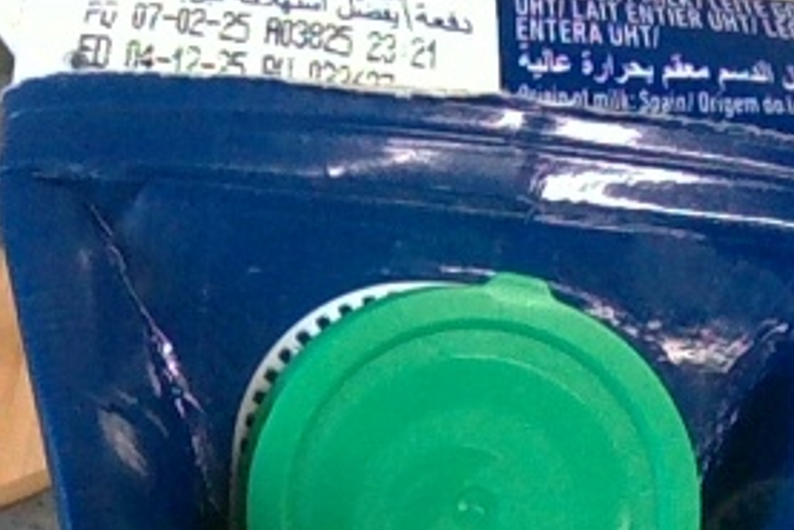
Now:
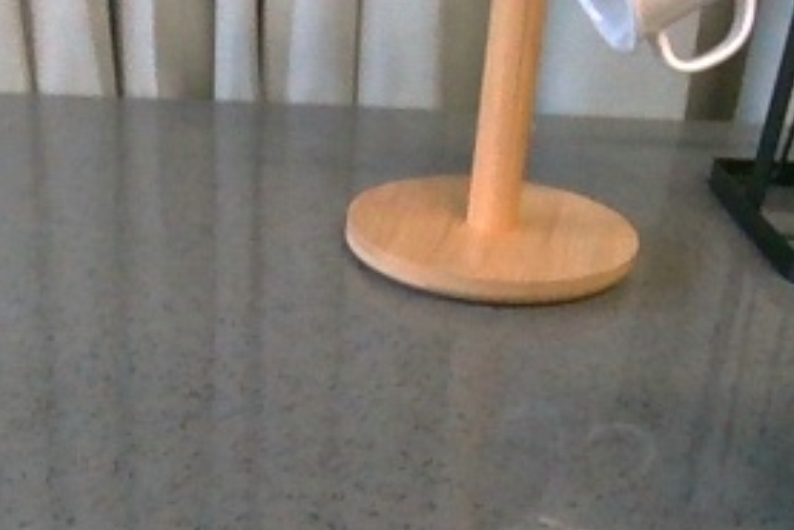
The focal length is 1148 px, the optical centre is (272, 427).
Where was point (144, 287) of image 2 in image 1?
out of view
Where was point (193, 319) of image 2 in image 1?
out of view
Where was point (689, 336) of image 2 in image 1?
hidden
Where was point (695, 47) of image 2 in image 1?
hidden
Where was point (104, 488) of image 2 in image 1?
out of view
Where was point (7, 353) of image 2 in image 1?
out of view
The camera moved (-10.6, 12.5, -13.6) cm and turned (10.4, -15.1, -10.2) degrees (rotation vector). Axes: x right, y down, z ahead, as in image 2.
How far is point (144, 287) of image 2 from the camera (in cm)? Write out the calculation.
In image 1: out of view, so can't triangulate
Depth ≈ 46.7 cm
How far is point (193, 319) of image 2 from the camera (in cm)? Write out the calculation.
In image 1: out of view, so can't triangulate
Depth ≈ 44.5 cm
